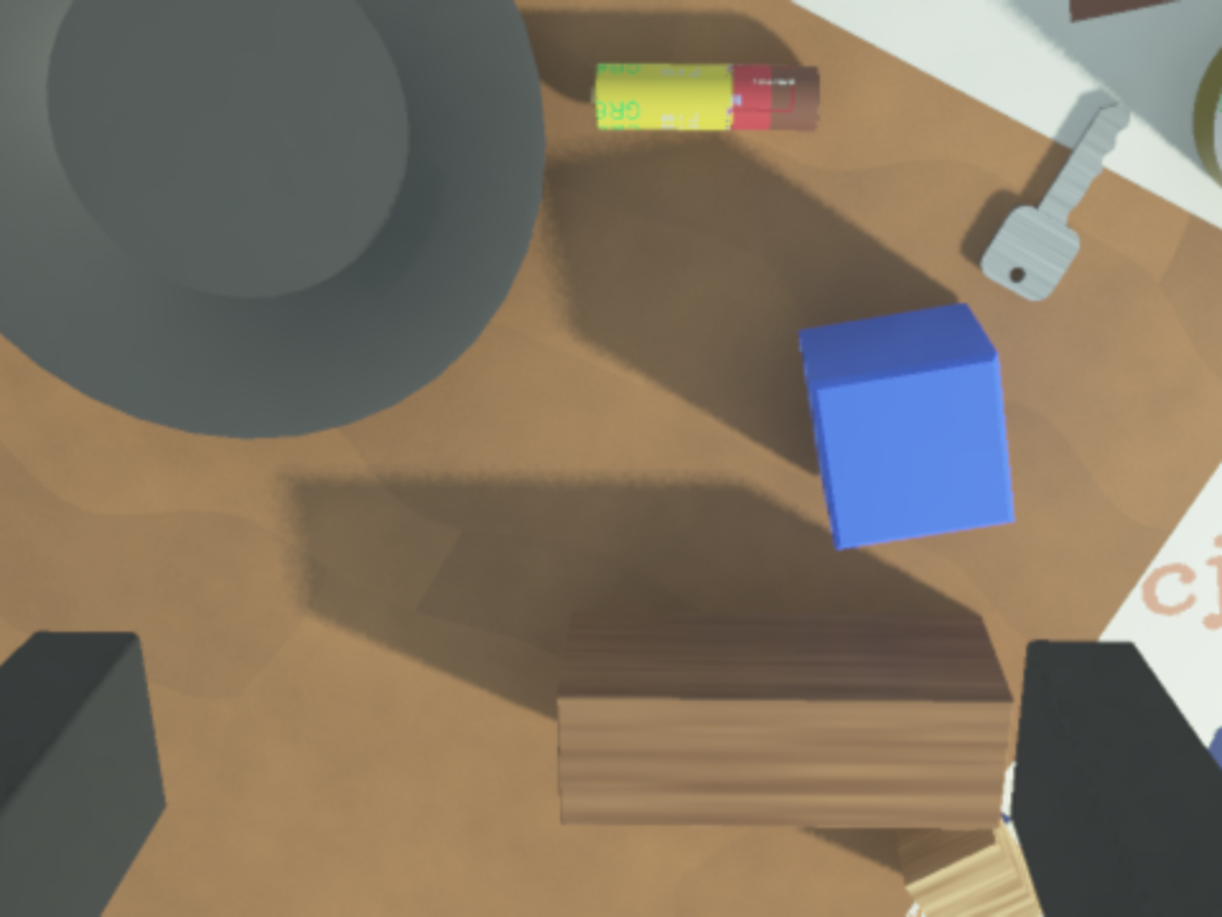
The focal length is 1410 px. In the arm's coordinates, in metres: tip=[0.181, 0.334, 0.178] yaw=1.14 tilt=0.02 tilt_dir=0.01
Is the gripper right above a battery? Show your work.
Battery: pixel (706, 98)
Spot straight below the gripper: (655, 180)
Error right in the picture ~ 0.012 m
Error up in the picture ~ 0.021 m
Picture right, in the arm's axes = (cos(yaw), sin(yaw)) = (cos(1.14), sin(1.14)) = (0.418, 0.909)
Picture up, in the arm's axes = (-sin(yaw), cos(yaw)) = (-0.909, 0.418)
Move = error right * picture right + error up * picture up = 0.012 * (0.418, 0.909) + 0.021 * (-0.909, 0.418) = (-0.014, 0.020) m
New position = tip + move = (0.181, 0.334) + (-0.014, 0.020) = (0.167, 0.354) m
Distance to move = sqrt((-0.014)**2 + 0.020**2) = 0.024 m
Lined up (within 0.02 m)? 0.024 >= 0.02, so no
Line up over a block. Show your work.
Block: pixel (782, 722)
Spot straight below the gripper: (655, 180)
Error right in the picture ~ 0.031 m
Error up in the picture ~ -0.123 m
Picture right, in the arm's axes = (cos(yaw), sin(yaw)) = (cos(1.14), sin(1.14)) = (0.418, 0.909)
Picture up, in the arm's axes = (-sin(yaw), cos(yaw)) = (-0.909, 0.418)
Move = error right * picture right + error up * picture up = 0.031 * (0.418, 0.909) + (-0.123) * (-0.909, 0.418) = (0.125, -0.023) m
New position = tip + move = (0.181, 0.334) + (0.125, -0.023) = (0.306, 0.311) m
Distance to move = sqrt(0.125**2 + (-0.023)**2) = 0.127 m
Lined up already (within 0.02 m)? 0.127 >= 0.02, so no
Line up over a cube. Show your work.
Cube: pixel (907, 424)
Spot straight below the gripper: (655, 180)
Error right in the picture ~ 0.058 m
Error up in the picture ~ -0.046 m
Picture right, in the arm's axes = (cos(yaw), sin(yaw)) = (cos(1.14), sin(1.14)) = (0.418, 0.909)
Picture up, in the arm's axes = (-sin(yaw), cos(yaw)) = (-0.909, 0.418)
Move = error right * picture right + error up * picture up = 0.058 * (0.418, 0.909) + (-0.046) * (-0.909, 0.418) = (0.066, 0.033) m
New position = tip + move = (0.181, 0.334) + (0.066, 0.033) = (0.247, 0.367) m
Distance to move = sqrt(0.066**2 + 0.033**2) = 0.074 m
Lined up already (within 0.02 m)? 0.074 >= 0.02, so no
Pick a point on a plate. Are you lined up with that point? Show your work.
Plate: pixel (222, 192)
Spot straight below the gripper: (655, 180)
Error right in the picture ~ -0.102 m
Error up in the picture ~ -0.003 m
Picture right, in the arm's axes = (cos(yaw), sin(yaw)) = (cos(1.14), sin(1.14)) = (0.418, 0.909)
Picture up, in the arm's axes = (-sin(yaw), cos(yaw)) = (-0.909, 0.418)
Move = error right * picture right + error up * picture up = -0.102 * (0.418, 0.909) + (-0.003) * (-0.909, 0.418) = (-0.040, -0.094) m
New position = tip + move = (0.181, 0.334) + (-0.040, -0.094) = (0.141, 0.240) m
Distance to move = sqrt((-0.040)**2 + (-0.094)**2) = 0.102 m
Lined up (within 0.02 m)? 0.102 >= 0.02, so no
